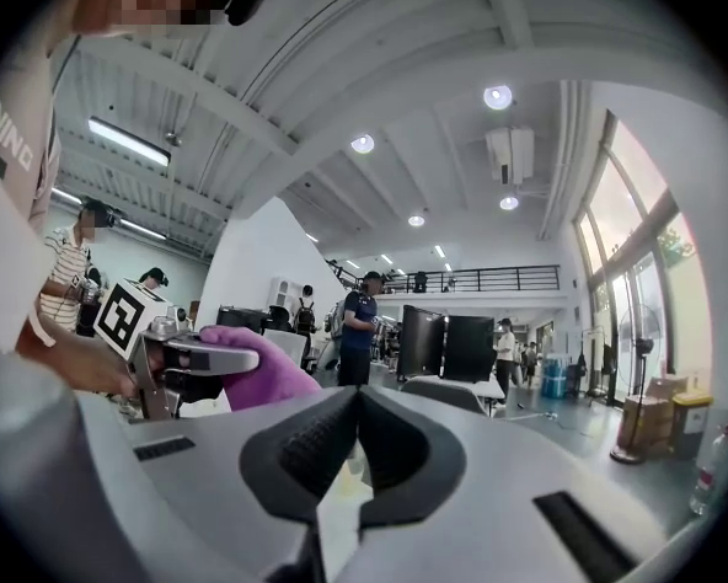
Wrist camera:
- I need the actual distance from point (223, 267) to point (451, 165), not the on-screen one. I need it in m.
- Approx. 6.03 metres
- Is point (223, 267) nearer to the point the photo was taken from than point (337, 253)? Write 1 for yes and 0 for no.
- 1
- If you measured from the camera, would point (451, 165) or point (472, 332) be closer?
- Point (472, 332)
